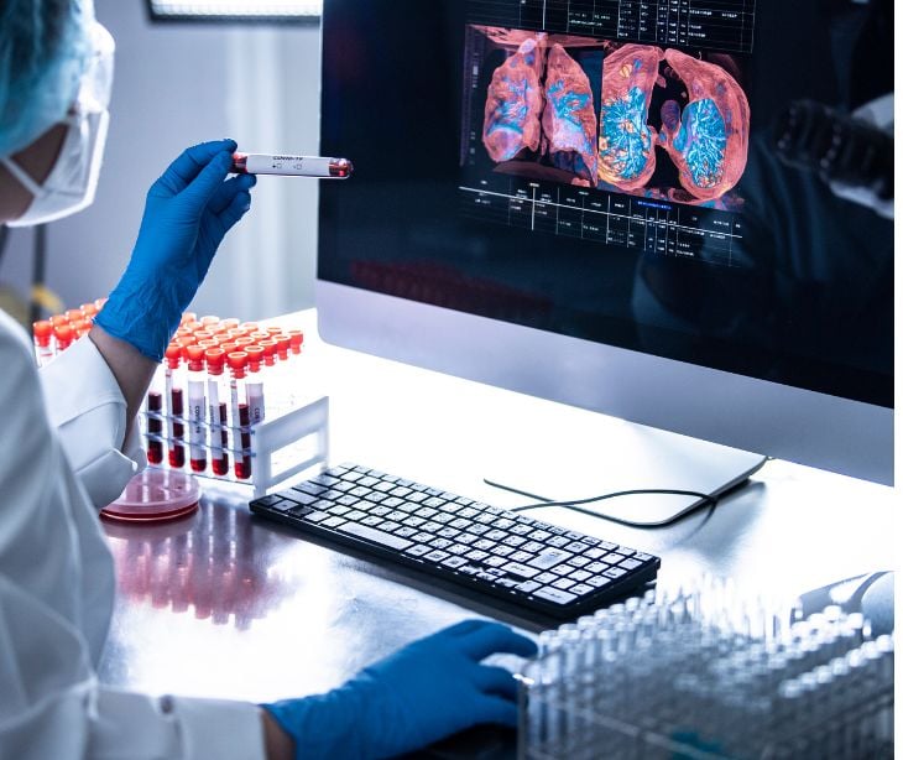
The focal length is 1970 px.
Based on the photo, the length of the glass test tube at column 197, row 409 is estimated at 10 cm.
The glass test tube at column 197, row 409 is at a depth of 162 cm.
